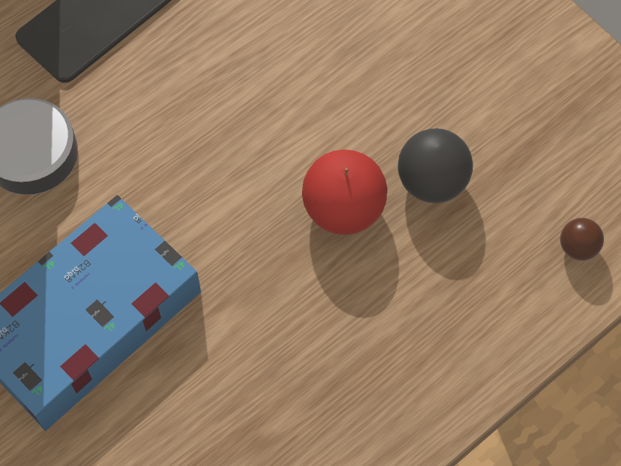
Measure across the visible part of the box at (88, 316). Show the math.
True size ≈ 11.1 cm
Edges: (38, 260), (126, 358)
Size in the image = sqrt((126 - 38)^2 + (358 - 260)^2) = 132 px
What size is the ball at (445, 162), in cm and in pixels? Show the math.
True size ≈ 6.5 cm
Edges: (399, 177), (470, 154)
Size in the image = sqrt((470 - 399)^2 + (177 - 154)^2) = 75 px
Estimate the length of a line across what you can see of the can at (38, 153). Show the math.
True size ≈ 8.5 cm
Edges: (38, 99), (38, 193)
Size in the image = 193 - 99 = 94 px
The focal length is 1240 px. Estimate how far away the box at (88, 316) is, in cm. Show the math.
Depth = focal length * true size / size in the image = 1240 * 11.1 / 132 = 104.3 cm
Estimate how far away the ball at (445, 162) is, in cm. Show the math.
Depth = focal length * true size / size in the image = 1240 * 6.5 / 75 = 107.5 cm
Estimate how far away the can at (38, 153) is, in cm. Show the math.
Depth = focal length * true size / size in the image = 1240 * 8.5 / 94 = 112.1 cm
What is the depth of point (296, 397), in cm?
105.5
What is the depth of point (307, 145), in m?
1.154
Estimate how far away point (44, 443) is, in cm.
103.5
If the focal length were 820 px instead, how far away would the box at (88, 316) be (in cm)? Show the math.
Depth = focal length * true size / size in the image = 820 * 11.1 / 132 = 69.0 cm
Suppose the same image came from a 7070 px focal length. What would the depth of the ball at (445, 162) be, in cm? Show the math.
Depth = focal length * true size / size in the image = 7070 * 6.5 / 75 = 612.7 cm
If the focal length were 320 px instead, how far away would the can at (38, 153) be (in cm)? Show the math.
Depth = focal length * true size / size in the image = 320 * 8.5 / 94 = 28.9 cm
